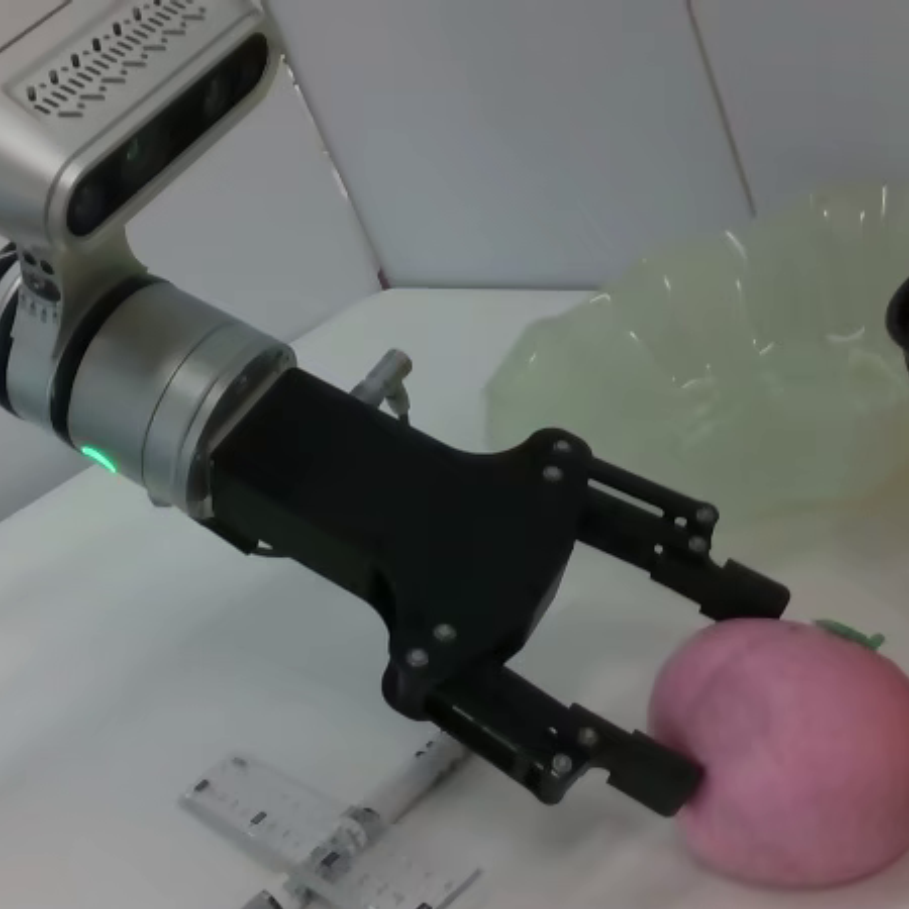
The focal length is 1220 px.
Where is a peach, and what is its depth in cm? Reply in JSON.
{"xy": [804, 778], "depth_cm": 27.8}
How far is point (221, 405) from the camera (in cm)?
30.5
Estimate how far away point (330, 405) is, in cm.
31.2
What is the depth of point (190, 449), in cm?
30.4
